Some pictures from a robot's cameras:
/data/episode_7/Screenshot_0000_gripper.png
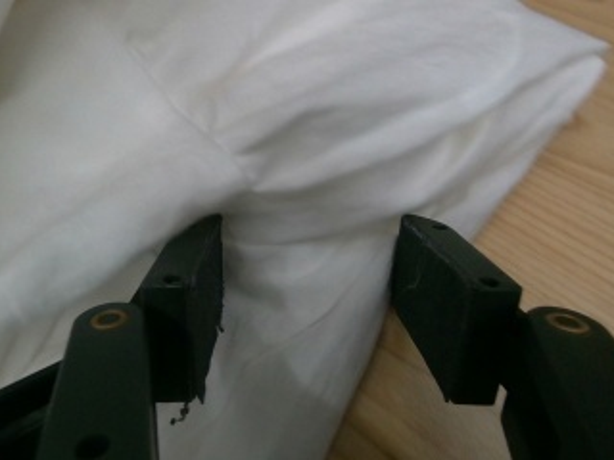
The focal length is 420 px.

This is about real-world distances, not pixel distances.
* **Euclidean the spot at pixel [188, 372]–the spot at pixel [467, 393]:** 2 in
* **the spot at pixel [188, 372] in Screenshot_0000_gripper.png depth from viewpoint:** 3 in
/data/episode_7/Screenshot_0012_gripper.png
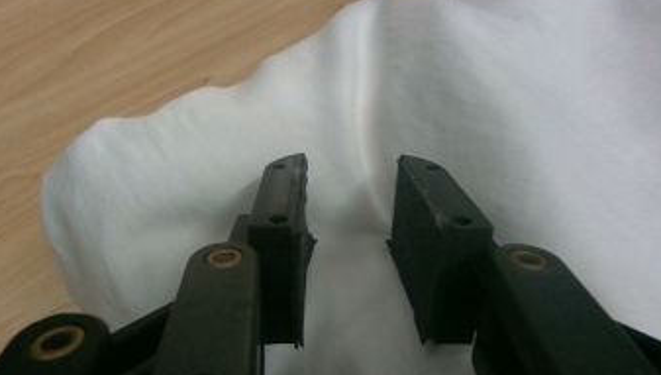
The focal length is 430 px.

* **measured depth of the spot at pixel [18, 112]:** 8 in
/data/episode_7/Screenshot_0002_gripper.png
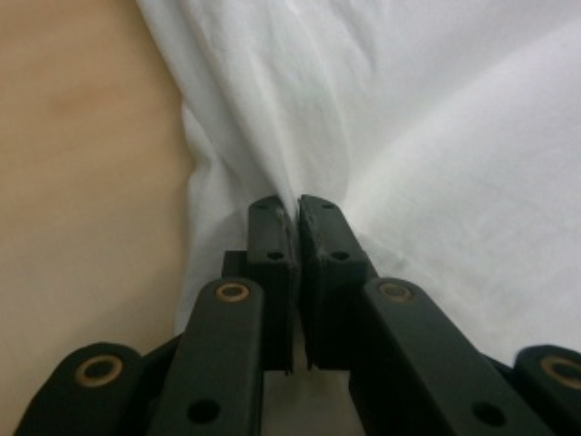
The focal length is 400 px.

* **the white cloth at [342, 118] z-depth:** 5 in
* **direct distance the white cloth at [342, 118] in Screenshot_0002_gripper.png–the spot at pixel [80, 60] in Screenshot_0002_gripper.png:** 4 in
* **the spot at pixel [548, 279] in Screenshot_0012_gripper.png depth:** 3 in
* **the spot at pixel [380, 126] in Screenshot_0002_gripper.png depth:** 5 in
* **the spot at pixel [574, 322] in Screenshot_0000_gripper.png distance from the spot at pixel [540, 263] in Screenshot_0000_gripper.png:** 3 in
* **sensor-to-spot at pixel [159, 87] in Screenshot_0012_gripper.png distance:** 8 in
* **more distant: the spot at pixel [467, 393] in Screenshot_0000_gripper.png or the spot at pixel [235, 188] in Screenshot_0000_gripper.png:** the spot at pixel [235, 188] in Screenshot_0000_gripper.png
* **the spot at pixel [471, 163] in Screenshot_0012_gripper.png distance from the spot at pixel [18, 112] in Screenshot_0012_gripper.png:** 8 in
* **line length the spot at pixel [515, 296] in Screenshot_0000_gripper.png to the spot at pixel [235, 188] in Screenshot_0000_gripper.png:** 3 in
